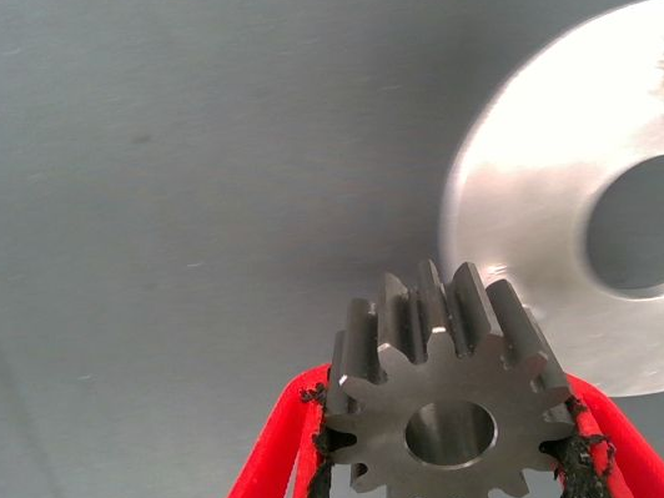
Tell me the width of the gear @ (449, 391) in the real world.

1.5 in or so.

